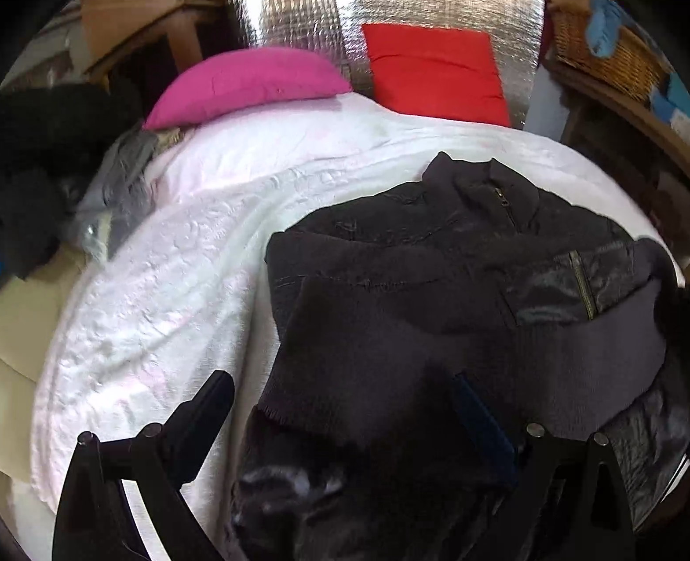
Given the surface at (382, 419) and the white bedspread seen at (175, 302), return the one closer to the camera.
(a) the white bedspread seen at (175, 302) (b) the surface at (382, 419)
b
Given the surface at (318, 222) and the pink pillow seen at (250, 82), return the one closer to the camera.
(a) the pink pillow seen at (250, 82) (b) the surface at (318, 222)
b
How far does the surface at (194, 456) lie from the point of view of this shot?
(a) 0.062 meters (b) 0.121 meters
a
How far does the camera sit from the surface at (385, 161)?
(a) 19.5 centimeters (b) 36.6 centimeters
b
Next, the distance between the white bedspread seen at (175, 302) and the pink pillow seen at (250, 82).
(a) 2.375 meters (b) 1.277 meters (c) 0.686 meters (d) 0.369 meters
d
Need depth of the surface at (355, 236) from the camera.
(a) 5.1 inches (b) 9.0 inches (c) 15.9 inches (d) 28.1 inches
b
